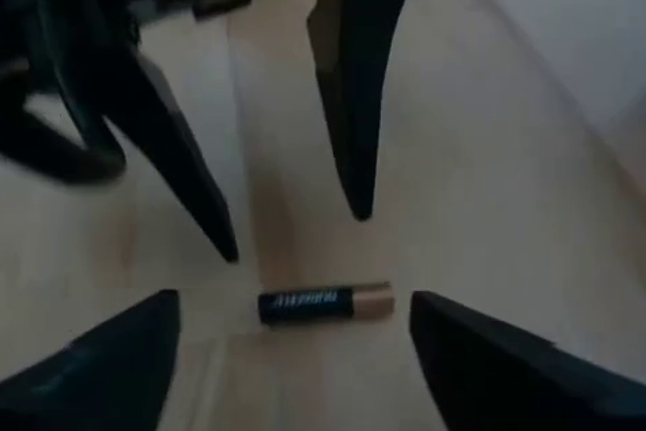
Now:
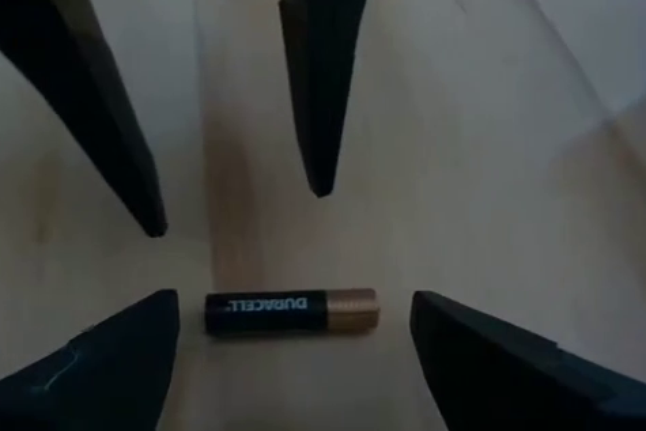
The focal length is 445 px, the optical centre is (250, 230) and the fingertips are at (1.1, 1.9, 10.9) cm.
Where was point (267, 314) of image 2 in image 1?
[305, 307]
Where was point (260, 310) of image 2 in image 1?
[299, 304]
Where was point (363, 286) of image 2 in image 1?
[385, 280]
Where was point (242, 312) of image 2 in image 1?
[286, 306]
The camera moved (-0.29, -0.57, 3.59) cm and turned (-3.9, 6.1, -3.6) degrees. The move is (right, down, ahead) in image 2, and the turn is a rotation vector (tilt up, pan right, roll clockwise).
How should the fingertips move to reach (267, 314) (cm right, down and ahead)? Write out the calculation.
In image 1: (305, 307)
Lens distortion: small
With the camera's turn undone = (305, 307) rotated by (3.9, -6.1, 3.6) degrees = (253, 277)
Disparity in y = 277 - 314 = -37 px
Pixels from centre = 277 - 230 = 47 px
Depth = (focal length * move down - pixels from centre * move ahead) / disparity = (445 * (-0.57) - 47 * 3.59) / (-37) = (-253.65 - 168.73) / (-37) = -422.38 / (-37) = 11.4 cm
Right of the camera = (x - centre x) * depth / focal length = (267 - 250) * 11.4 / 445 = 0.4 cm
Down from the camera = (y - centre y) * depth / focal length = (314 - 230) * 11.4 / 445 = 2.2 cm
Offset = (right, down, depth) - fingertips = (0.4, 2.2, 11.4) - (1.1, 1.9, 10.9) = (-0.7, 0.3, 0.5) cm
If I closed now, would that point be between the fingertips? yes
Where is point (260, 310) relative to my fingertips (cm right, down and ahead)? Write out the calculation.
In image 1: (299, 304)
Lens distortion: small
With the camera's turn undone = (299, 304) rotated by (3.9, -6.1, 3.6) degrees = (247, 274)
Disparity in y = 274 - 310 = -36 px
Pixels from centre = 274 - 230 = 44 px
Depth = (focal length * move down - pixels from centre * move ahead) / disparity = (445 * (-0.57) - 44 * 3.59) / (-36) = (-253.65 - 157.96) / (-36) = -411.61 / (-36) = 11.4 cm
Right of the camera = (x - centre x) * depth / focal length = (260 - 250) * 11.4 / 445 = 0.3 cm
Down from the camera = (y - centre y) * depth / focal length = (310 - 230) * 11.4 / 445 = 2.0 cm
Offset = (right, down, depth) - fingertips = (0.3, 2.0, 11.4) - (1.1, 1.9, 10.9) = (-0.8, 0.1, 0.5) cm
If I closed now, would that point be between the fingertips? yes
